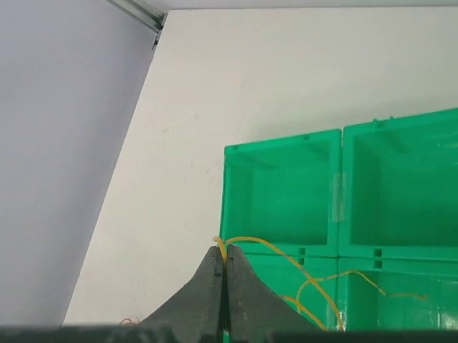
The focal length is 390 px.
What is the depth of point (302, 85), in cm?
49.2
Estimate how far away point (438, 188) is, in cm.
36.7
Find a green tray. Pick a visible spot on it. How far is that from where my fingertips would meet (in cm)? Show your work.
Where the fingertips would meet: at (225, 253), depth ≈ 14.9 cm
Green tray: at (449, 184), depth ≈ 36.2 cm
Forward = object depth − fingertip depth = 36.2 − 14.9 = 21.3 cm
Right of the fingertips ≈ 20.7 cm
Down from the fingertips ≈ -3.9 cm
Total distance = √(forward² + right² + down²) = √(21.3² + 20.7² + (-3.9)²) = 30.0 cm
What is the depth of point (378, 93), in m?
0.427
